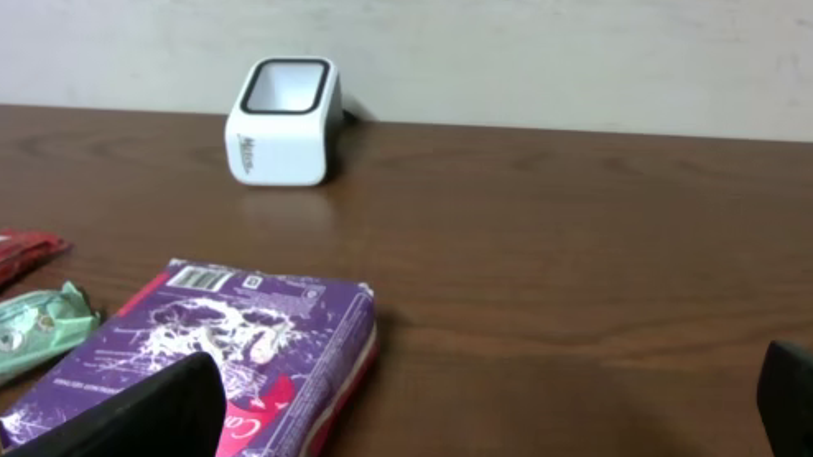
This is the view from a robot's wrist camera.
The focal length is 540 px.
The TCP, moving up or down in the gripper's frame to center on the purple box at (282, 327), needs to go 8.8 cm down.
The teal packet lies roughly 31.7 cm from the fingertips.
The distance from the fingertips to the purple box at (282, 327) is 18.5 cm.
